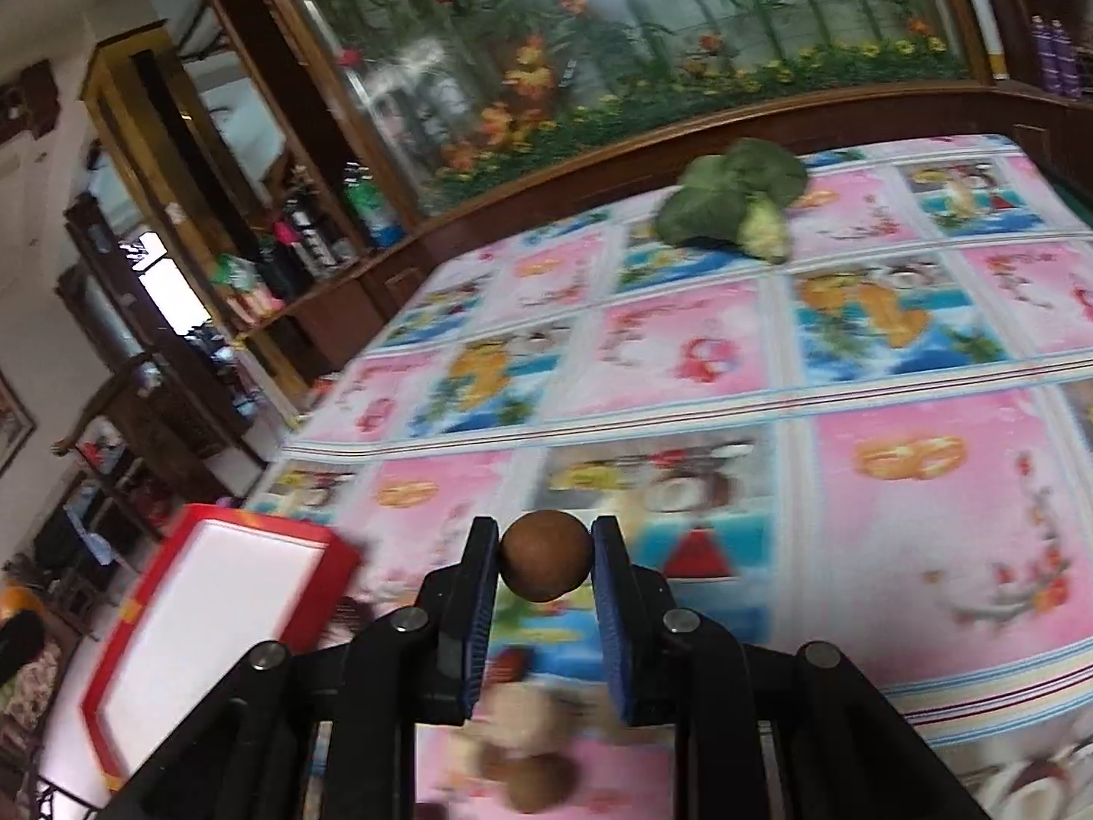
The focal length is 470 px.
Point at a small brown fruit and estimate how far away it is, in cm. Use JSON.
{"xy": [547, 557], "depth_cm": 10.6}
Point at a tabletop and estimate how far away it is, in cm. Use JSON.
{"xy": [929, 484], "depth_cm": 14.0}
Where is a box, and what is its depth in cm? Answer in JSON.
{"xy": [203, 614], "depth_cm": 27.3}
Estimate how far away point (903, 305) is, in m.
0.213
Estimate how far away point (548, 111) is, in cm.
109.3
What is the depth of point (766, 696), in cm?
6.0
